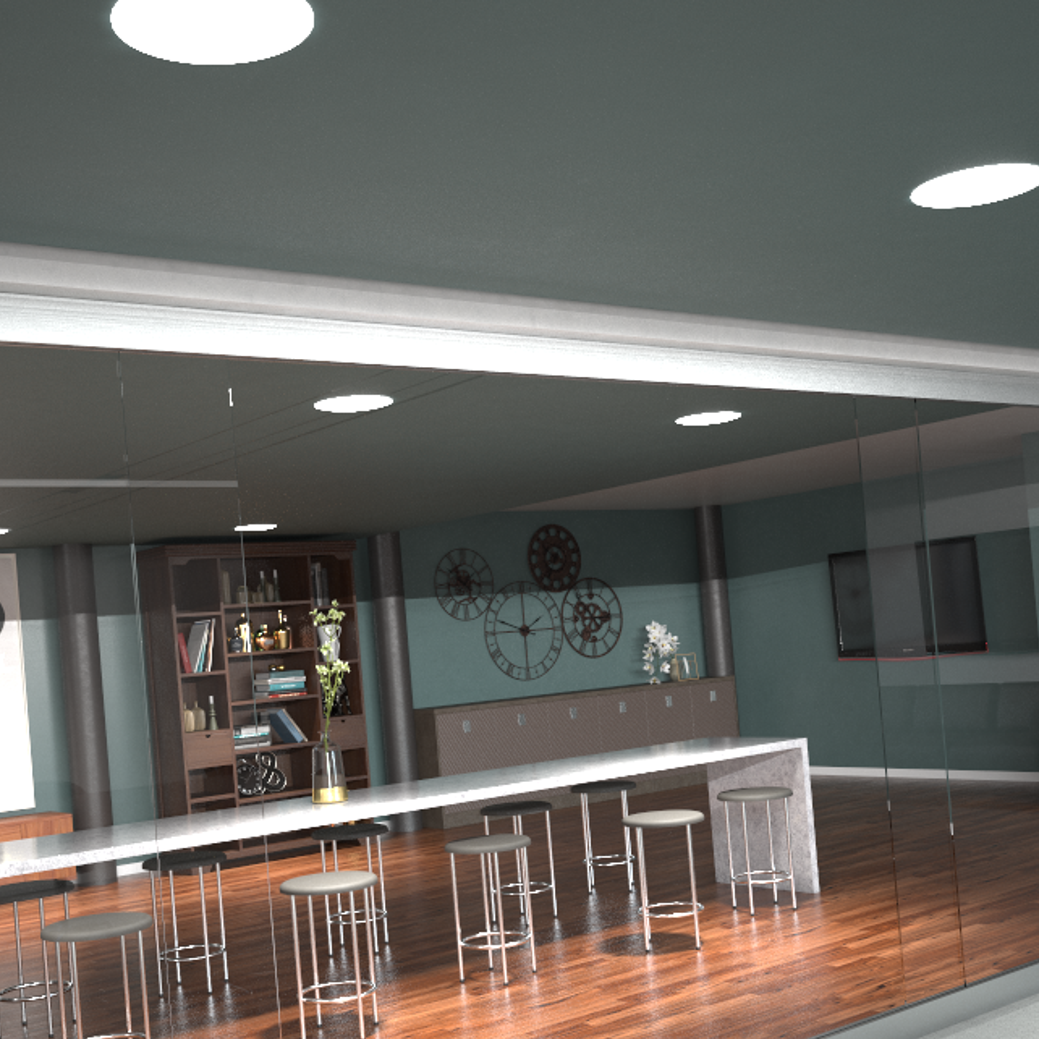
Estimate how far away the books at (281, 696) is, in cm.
923.5
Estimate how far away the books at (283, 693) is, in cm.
923.7
